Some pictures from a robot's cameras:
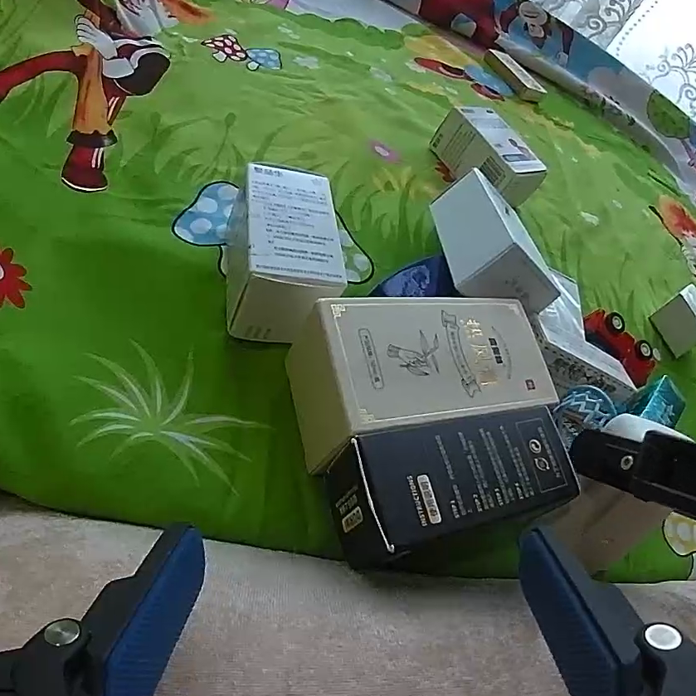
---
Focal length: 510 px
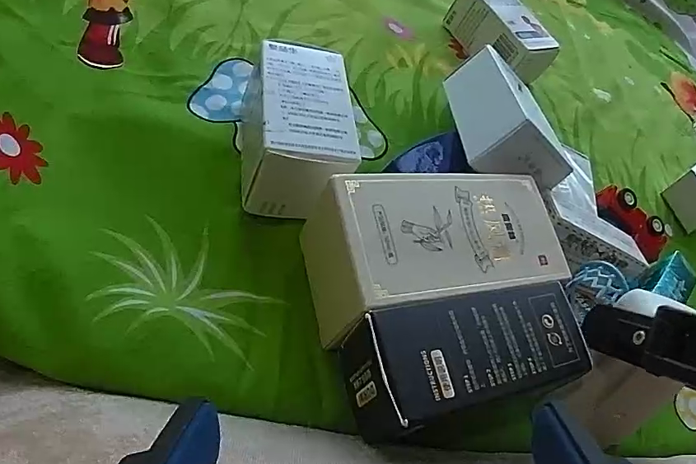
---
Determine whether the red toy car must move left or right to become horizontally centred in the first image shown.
left
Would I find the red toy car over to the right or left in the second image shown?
right
